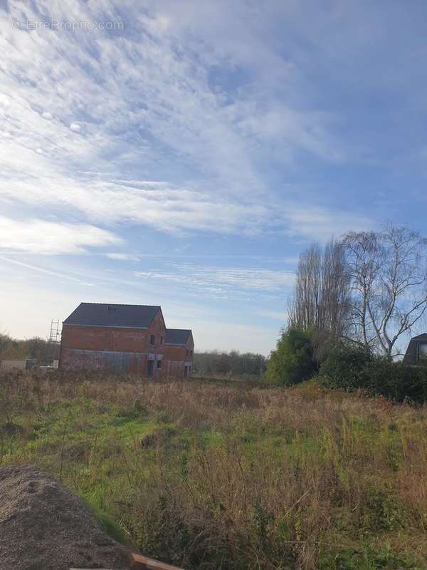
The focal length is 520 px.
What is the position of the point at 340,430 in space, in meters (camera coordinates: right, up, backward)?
(2.17, -2.49, -8.81)

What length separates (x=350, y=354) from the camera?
76.0 feet

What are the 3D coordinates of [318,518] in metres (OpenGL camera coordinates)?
(0.94, -2.09, -4.62)

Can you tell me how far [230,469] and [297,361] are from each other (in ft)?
92.0

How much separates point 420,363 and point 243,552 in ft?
62.1

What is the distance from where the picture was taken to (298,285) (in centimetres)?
4266

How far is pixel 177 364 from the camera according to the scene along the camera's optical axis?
2227 inches

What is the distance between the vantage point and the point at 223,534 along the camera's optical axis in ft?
14.3

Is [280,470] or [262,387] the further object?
[262,387]

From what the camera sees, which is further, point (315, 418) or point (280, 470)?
point (315, 418)

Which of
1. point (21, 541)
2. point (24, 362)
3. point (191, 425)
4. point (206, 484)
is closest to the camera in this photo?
point (21, 541)

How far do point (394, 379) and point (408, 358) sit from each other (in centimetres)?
581

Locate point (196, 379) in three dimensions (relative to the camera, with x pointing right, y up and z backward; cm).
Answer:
(-102, -574, -3138)

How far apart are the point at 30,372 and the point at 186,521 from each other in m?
21.4

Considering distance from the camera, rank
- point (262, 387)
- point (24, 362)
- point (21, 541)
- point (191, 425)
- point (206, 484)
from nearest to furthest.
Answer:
point (21, 541) → point (206, 484) → point (191, 425) → point (262, 387) → point (24, 362)

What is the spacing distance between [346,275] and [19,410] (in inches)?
1006

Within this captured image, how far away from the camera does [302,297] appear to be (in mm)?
42375

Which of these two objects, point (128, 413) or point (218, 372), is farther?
point (218, 372)

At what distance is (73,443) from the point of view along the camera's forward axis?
29.8ft

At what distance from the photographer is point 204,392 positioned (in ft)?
56.2

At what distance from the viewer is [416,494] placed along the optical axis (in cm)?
548

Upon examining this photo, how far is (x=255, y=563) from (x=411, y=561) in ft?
4.61

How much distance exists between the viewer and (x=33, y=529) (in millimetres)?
4059
